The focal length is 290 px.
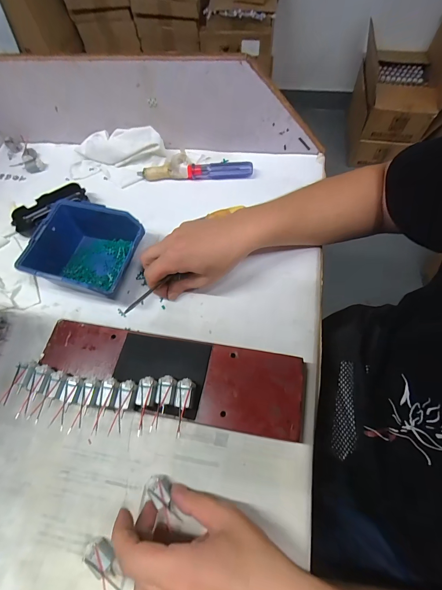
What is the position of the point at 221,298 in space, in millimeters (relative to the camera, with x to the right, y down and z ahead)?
(1, 5, 374)

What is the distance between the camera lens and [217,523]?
23.7 centimetres

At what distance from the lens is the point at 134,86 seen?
0.420m

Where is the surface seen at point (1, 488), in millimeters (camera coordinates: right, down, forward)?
(-225, 199, 298)

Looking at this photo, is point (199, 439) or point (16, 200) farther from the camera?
point (16, 200)

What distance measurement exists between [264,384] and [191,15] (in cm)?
138.4

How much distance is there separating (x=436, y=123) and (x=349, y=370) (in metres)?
1.522

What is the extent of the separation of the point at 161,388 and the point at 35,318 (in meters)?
0.214

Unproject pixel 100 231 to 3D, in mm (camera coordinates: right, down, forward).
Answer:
(-172, -90, 414)

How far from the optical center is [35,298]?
15.50 inches

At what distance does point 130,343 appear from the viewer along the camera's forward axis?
32.9 centimetres

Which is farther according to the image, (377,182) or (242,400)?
(377,182)

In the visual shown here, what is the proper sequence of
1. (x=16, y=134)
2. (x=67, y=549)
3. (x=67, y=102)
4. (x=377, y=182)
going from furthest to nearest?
(x=16, y=134) > (x=67, y=102) > (x=377, y=182) > (x=67, y=549)

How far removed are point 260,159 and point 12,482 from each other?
20.61 inches

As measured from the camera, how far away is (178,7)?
1.062 meters

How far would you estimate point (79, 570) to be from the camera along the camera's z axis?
10.44 inches

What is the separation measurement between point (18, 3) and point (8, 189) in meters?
1.033

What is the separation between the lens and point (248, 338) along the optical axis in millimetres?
354

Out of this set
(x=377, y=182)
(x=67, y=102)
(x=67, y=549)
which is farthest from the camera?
(x=67, y=102)

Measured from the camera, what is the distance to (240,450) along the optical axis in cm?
29.9

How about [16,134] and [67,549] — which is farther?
[16,134]

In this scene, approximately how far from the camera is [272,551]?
221 mm

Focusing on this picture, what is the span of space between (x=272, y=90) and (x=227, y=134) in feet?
0.319
